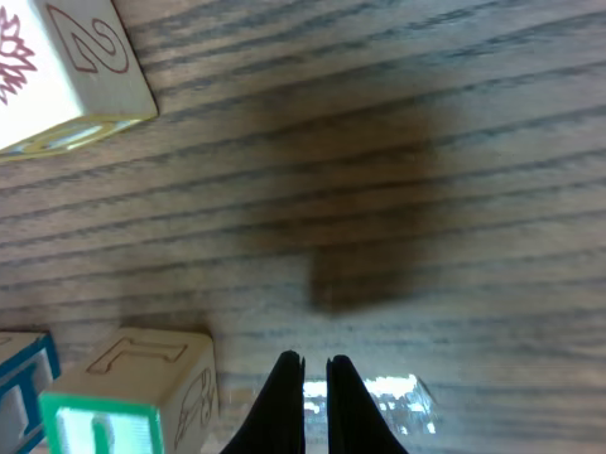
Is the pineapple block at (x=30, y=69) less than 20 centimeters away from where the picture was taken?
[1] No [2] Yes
2
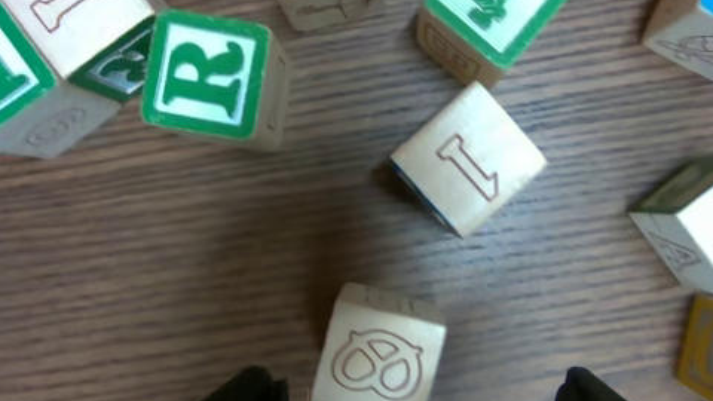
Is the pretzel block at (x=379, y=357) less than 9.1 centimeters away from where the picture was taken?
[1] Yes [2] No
2
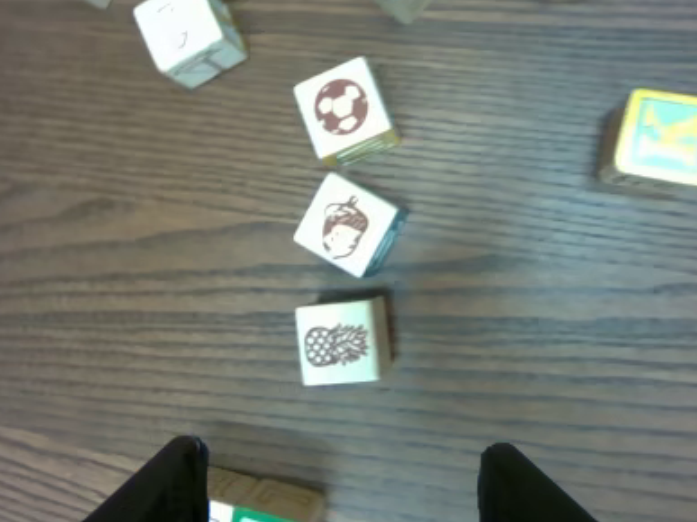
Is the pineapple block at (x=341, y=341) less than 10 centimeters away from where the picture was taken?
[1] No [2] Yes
1
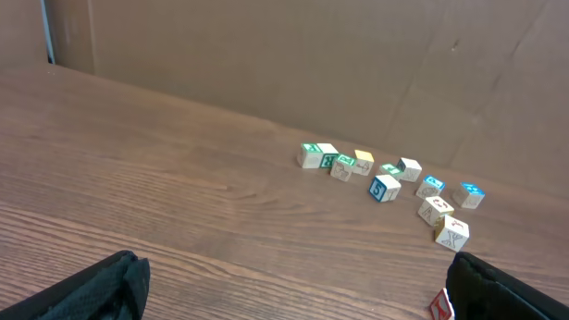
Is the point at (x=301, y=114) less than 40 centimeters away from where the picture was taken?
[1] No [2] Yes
1
